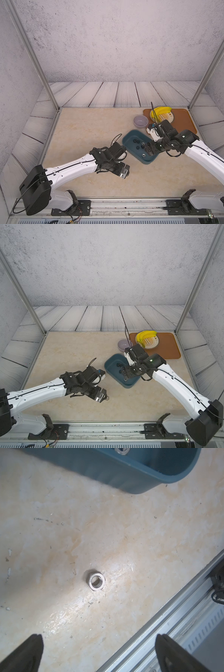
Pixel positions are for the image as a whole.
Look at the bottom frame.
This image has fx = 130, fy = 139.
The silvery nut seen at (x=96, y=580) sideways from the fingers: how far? 0.2 cm to the right
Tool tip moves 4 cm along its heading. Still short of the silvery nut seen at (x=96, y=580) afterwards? yes
